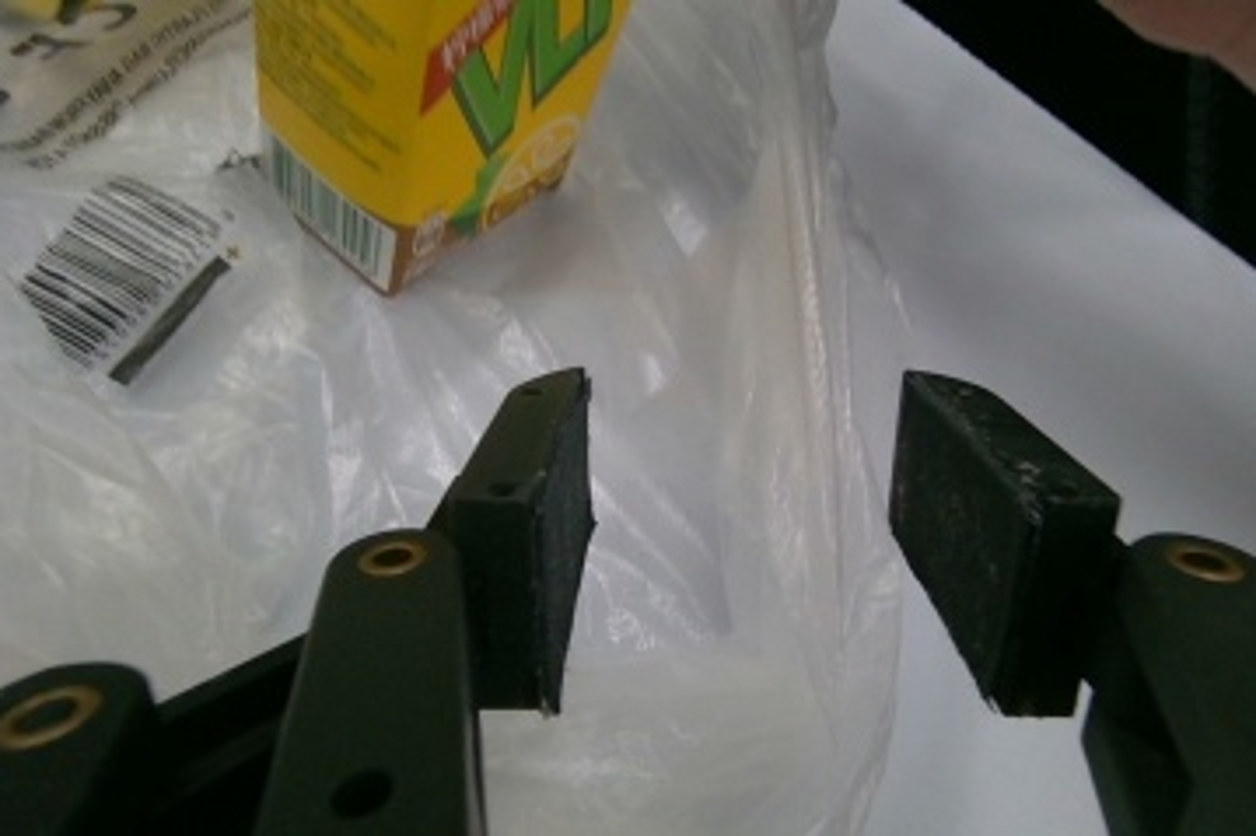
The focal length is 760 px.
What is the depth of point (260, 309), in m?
0.160
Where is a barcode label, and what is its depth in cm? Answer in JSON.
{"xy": [120, 271], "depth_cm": 14.8}
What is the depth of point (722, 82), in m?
0.247
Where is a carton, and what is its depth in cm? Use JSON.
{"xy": [435, 106], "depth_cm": 13.4}
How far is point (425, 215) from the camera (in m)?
0.158
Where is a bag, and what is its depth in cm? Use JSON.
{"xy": [190, 491], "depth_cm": 14.0}
